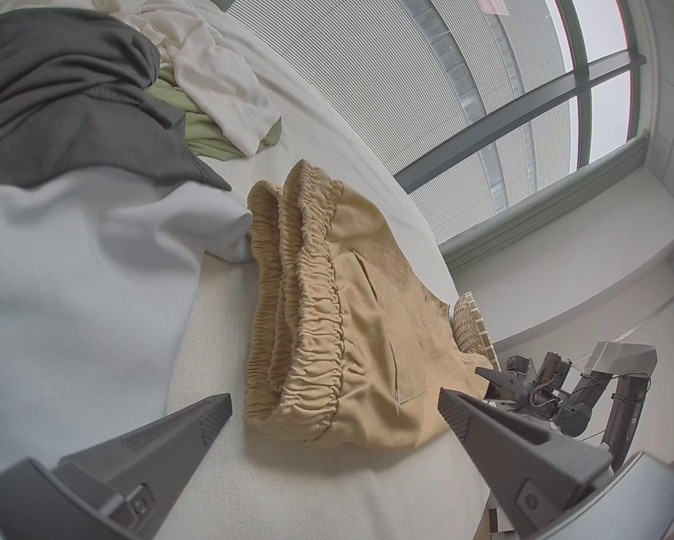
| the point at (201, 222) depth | 94 millimeters. |
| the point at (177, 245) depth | 88 millimeters. |
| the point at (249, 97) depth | 198 millimeters. |
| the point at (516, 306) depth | 1580 millimeters. |
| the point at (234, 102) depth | 179 millimeters. |
